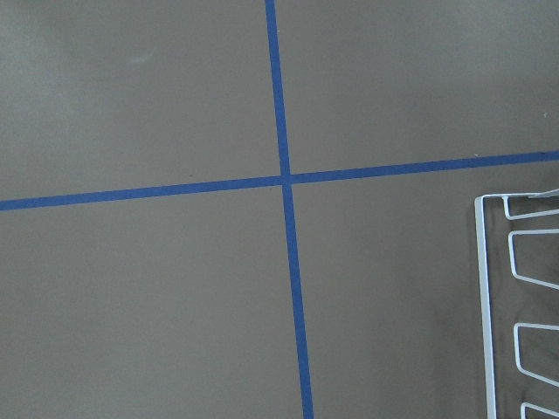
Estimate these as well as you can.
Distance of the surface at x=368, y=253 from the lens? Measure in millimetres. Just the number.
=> 409
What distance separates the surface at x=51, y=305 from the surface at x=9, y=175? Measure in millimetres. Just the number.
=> 143
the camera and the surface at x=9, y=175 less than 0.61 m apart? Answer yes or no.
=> yes
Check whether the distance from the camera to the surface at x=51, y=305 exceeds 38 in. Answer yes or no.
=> no
